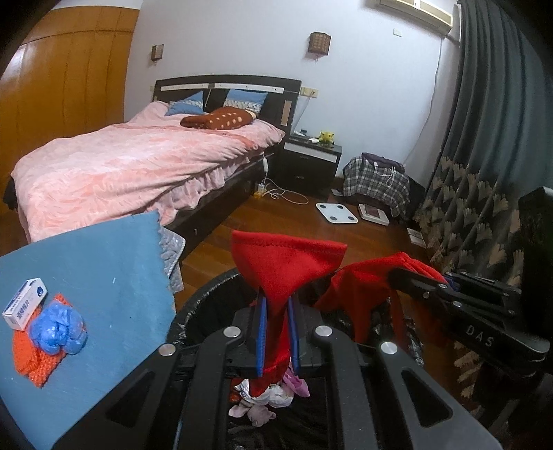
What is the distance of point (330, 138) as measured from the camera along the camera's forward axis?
1755 millimetres

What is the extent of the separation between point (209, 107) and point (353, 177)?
1646 millimetres

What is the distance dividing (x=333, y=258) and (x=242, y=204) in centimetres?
147.5

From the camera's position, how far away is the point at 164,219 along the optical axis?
774 millimetres

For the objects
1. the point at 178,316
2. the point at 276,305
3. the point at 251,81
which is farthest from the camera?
the point at 251,81

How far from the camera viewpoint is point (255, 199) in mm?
1640

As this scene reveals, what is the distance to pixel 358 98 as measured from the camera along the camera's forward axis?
155.7cm

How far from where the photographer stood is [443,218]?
1242 millimetres

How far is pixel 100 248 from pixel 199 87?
7.656 ft

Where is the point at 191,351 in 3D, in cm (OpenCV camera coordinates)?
(-3.3, 4.5, 6.9)

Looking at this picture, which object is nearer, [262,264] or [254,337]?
[254,337]

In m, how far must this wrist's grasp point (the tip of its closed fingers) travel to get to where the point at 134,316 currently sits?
0.237

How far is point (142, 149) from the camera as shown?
30.68 inches

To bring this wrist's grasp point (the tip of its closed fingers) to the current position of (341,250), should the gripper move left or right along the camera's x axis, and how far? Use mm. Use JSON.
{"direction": "right", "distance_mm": 36}

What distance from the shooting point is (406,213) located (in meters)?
1.733

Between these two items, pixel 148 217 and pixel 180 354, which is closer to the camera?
pixel 180 354

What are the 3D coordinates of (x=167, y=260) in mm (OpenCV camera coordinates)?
(-279, 63, 488)

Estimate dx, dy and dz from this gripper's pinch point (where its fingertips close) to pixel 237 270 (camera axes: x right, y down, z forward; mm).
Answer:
(-60, 19, 190)

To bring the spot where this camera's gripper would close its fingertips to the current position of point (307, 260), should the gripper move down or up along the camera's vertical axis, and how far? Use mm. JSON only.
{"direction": "up", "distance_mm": 22}

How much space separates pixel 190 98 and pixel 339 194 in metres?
1.912

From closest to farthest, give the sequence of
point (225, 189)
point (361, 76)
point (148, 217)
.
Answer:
1. point (148, 217)
2. point (225, 189)
3. point (361, 76)

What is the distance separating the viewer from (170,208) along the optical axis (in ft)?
2.654

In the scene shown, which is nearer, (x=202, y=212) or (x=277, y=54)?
(x=202, y=212)

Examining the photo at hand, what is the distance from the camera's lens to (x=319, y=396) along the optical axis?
269 mm

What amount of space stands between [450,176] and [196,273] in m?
1.878

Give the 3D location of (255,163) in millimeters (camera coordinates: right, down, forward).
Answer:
(-153, -520, 1462)

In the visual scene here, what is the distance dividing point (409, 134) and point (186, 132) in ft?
6.270
